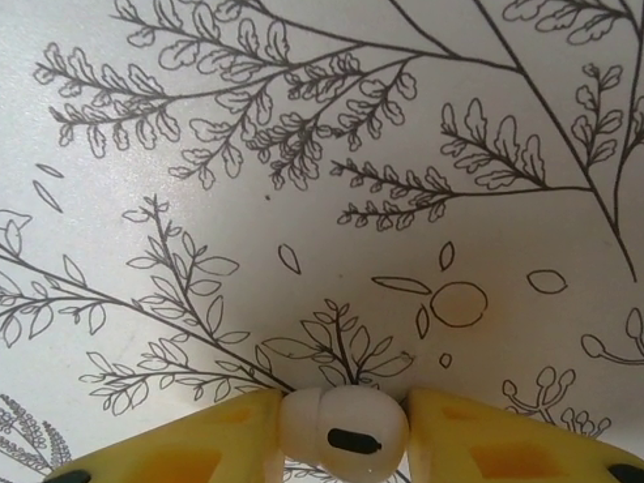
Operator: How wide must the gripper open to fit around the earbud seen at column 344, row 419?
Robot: roughly 1.9 cm
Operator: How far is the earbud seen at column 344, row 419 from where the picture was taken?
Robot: Maybe 8.1 cm.
